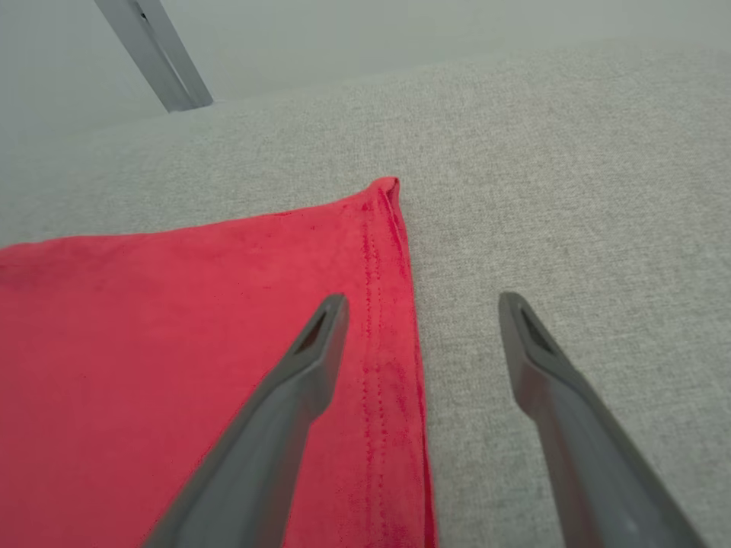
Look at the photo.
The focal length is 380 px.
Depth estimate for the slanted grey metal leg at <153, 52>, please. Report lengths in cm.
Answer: About 54.7 centimeters.
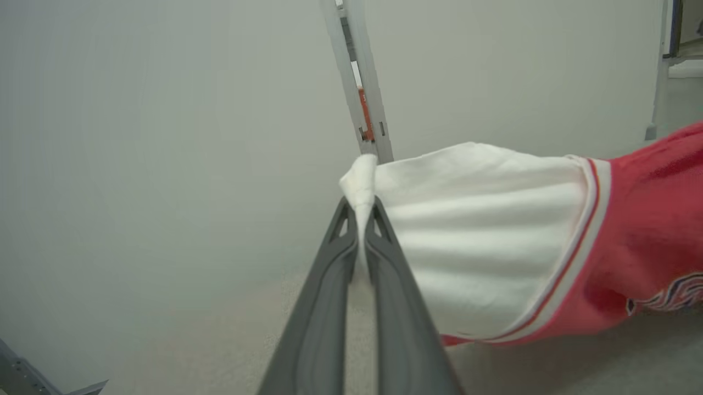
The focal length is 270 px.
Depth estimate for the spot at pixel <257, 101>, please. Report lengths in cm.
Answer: About 58.5 centimeters.
